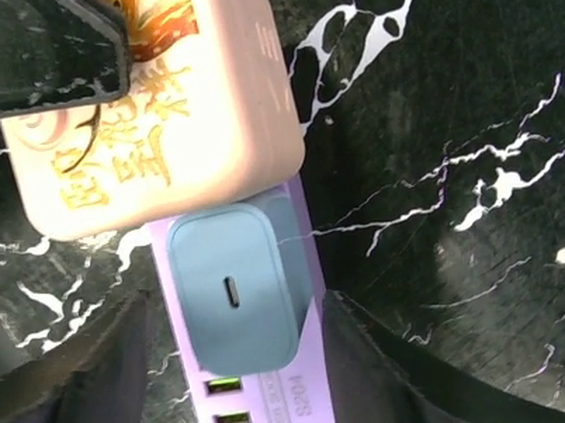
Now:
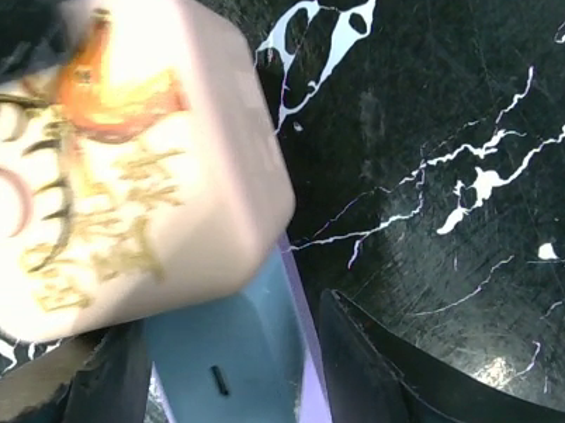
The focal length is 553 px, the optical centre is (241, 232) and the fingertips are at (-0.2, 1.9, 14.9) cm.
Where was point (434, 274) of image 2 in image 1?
[450, 269]
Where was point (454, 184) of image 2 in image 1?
[475, 183]
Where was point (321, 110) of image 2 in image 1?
[351, 105]
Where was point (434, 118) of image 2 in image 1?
[460, 119]
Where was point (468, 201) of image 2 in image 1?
[488, 200]
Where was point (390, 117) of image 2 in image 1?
[416, 115]
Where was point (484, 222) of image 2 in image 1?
[502, 222]
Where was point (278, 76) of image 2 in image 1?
[314, 71]
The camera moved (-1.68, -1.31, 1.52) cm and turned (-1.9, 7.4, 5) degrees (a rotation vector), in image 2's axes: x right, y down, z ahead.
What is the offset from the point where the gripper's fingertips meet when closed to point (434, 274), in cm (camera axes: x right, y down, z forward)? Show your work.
In image 1: (450, 269)
Lens distortion: small
Corrected for the turn = (450, 269) rotated by (1.9, -7.4, -5) degrees = (373, 235)
Disparity in x = 373 - 434 = -61 px
Pixels from centre = 373 - 241 = 132 px
Depth = (focal length * move right - pixels from centre * move ahead) / disparity = (553 * (-1.68) - 132 * 1.52) / (-61) = (-929.04 - 200.64) / (-61) = -1129.68 / (-61) = 18.5 cm
Right of the camera = (x - centre x) * depth / focal length = (434 - 241) * 18.5 / 553 = 6.5 cm
Down from the camera = (y - centre y) * depth / focal length = (274 - 232) * 18.5 / 553 = 1.4 cm
From the fingertips = (right, down, depth) - fingertips = (6.5, 1.4, 18.5) - (-0.2, 1.9, 14.9) = (6.7, -0.5, 3.6) cm
Between the fingers? no
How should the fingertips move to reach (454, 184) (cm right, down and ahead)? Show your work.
In image 1: (475, 183)
Lens distortion: small
Corrected for the turn = (475, 183) rotated by (1.9, -7.4, -5) degrees = (390, 151)
Disparity in x = 390 - 454 = -64 px
Pixels from centre = 390 - 241 = 149 px
Depth = (focal length * move right - pixels from centre * move ahead) / disparity = (553 * (-1.68) - 149 * 1.52) / (-64) = (-929.04 - 226.48) / (-64) = -1155.52 / (-64) = 18.1 cm
Right of the camera = (x - centre x) * depth / focal length = (454 - 241) * 18.1 / 553 = 7.0 cm
Down from the camera = (y - centre y) * depth / focal length = (184 - 232) * 18.1 / 553 = -1.6 cm
From the fingertips = (right, down, depth) - fingertips = (7.0, -1.6, 18.1) - (-0.2, 1.9, 14.9) = (7.2, -3.5, 3.2) cm
Between the fingers? no
